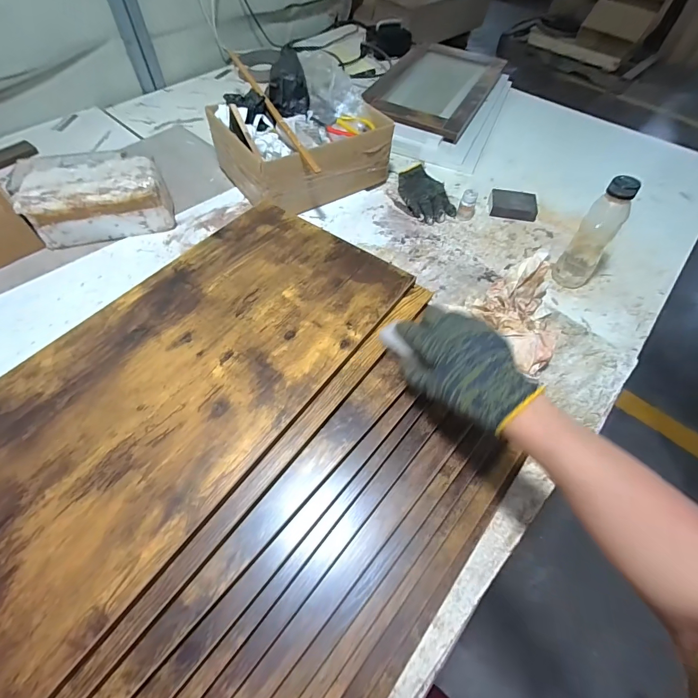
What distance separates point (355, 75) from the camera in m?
1.194

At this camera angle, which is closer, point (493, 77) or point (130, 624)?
point (130, 624)

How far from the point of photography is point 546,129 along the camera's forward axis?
1.070 m

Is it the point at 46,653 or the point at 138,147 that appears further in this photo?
the point at 138,147

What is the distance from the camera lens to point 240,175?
2.481ft

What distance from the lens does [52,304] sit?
24.04 inches

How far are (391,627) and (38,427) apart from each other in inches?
15.78

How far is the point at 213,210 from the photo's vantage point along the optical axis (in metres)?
0.766

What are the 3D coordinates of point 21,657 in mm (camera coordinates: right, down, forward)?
(-233, 220, 255)

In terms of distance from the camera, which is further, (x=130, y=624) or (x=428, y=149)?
(x=428, y=149)

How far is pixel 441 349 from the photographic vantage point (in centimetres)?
34.3

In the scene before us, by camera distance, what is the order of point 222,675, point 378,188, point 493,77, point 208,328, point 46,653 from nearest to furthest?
point 46,653 → point 222,675 → point 208,328 → point 378,188 → point 493,77

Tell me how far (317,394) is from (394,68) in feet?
3.836

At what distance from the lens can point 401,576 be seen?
14.69 inches

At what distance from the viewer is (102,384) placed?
0.376 meters

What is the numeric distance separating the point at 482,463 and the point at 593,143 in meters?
1.092

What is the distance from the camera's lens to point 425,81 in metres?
1.063

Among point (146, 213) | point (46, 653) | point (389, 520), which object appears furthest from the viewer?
point (146, 213)

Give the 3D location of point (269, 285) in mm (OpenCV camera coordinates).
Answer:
(-102, -82, 460)

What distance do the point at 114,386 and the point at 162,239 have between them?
44.2 cm

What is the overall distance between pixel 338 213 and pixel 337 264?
345mm

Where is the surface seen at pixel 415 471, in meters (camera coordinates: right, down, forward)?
(0.075, 0.138, 0.405)

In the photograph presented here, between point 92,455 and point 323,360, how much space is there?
23.7 cm
